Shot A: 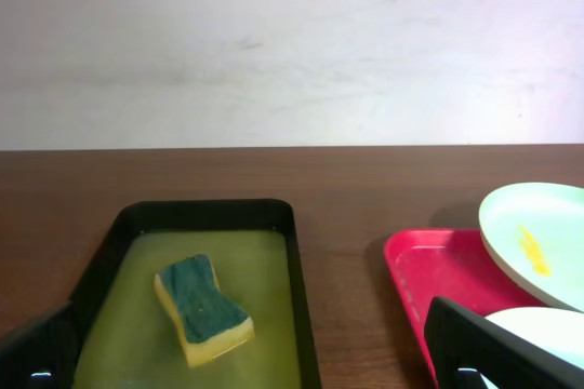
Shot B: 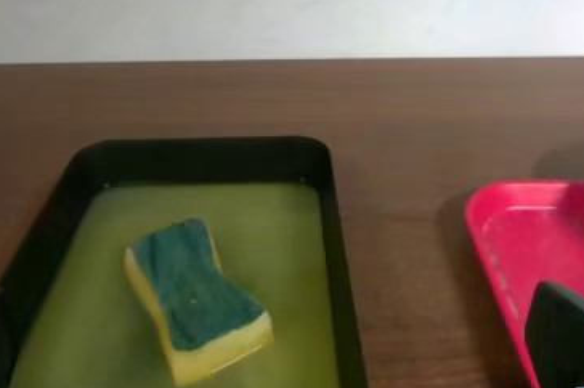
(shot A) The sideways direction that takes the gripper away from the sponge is right.
